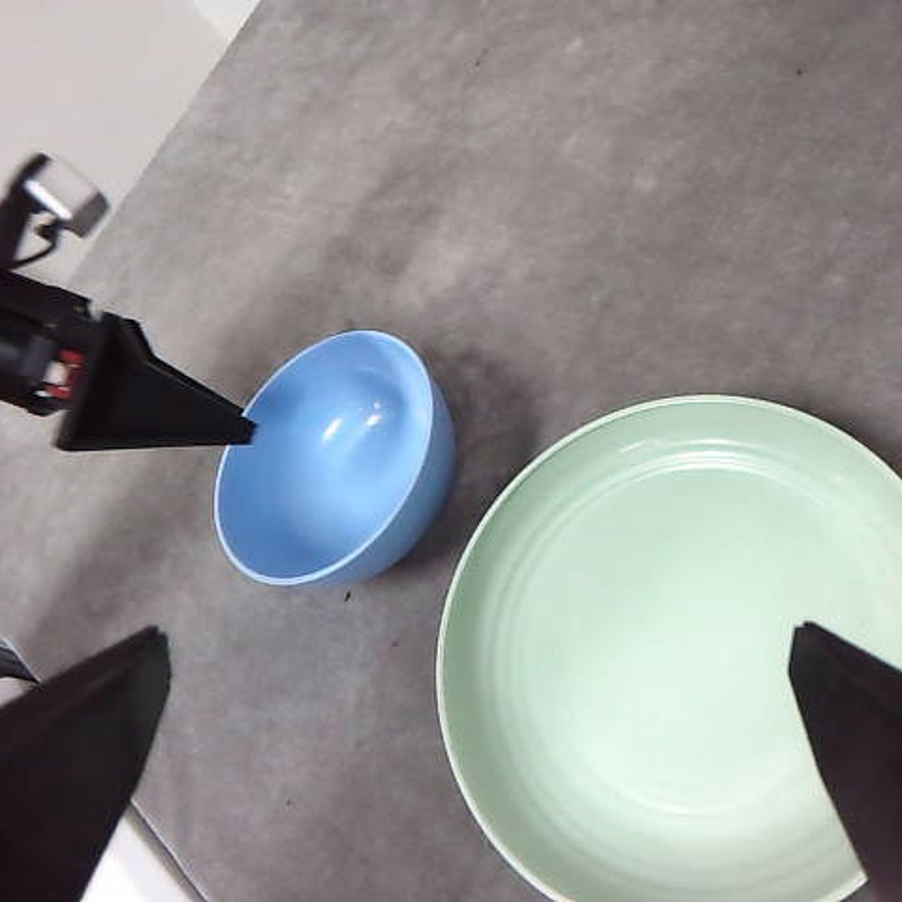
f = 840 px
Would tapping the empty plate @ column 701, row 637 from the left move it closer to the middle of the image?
No
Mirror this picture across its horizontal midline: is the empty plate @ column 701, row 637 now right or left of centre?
Right
